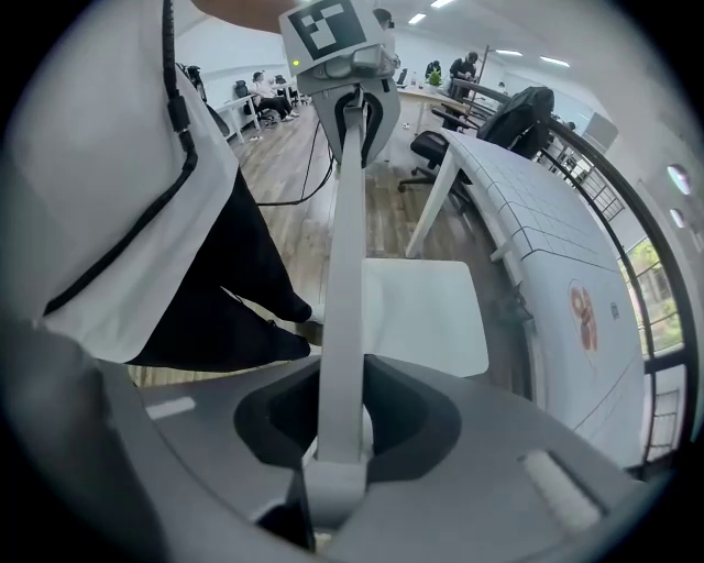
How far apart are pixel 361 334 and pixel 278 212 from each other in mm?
1458

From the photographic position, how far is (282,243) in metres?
1.137

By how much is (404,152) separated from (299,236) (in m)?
1.772

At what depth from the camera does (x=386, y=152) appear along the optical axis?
5.381 ft

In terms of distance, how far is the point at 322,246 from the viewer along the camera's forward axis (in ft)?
3.673

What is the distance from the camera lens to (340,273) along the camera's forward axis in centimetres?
9.5

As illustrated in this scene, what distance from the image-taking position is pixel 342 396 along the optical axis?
0.224 ft

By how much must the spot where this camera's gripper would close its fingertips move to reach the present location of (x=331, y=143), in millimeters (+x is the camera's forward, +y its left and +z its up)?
(72, 19, 221)

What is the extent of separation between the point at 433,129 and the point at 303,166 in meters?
2.431

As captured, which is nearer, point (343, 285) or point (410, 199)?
point (343, 285)

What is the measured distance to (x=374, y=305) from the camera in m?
0.477

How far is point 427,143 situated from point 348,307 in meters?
1.463

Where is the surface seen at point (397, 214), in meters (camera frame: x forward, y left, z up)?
(1.255, -0.364, 0.485)

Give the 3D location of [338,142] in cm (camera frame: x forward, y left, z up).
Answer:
(17.6, 1.7, 16.8)

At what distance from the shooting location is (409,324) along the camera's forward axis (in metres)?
0.454

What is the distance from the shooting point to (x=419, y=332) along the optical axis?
446 millimetres

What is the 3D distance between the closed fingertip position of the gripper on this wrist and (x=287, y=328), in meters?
0.894

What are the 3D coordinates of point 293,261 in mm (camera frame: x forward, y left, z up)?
(1072, 391, 98)

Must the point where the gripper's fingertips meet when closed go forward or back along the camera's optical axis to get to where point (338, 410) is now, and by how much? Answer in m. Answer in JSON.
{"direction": "back", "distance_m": 0.041}

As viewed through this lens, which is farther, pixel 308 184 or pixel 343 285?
pixel 308 184

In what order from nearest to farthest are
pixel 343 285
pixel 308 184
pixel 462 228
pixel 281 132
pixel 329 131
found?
pixel 343 285
pixel 329 131
pixel 462 228
pixel 308 184
pixel 281 132

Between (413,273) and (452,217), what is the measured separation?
108.5 centimetres

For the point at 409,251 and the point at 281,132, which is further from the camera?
the point at 281,132

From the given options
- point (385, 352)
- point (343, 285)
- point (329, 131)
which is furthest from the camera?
point (385, 352)

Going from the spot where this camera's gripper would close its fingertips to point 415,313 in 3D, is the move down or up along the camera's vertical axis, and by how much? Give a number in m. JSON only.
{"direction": "down", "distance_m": 0.060}

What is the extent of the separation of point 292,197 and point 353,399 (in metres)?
1.597

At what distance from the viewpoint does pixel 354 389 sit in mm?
70
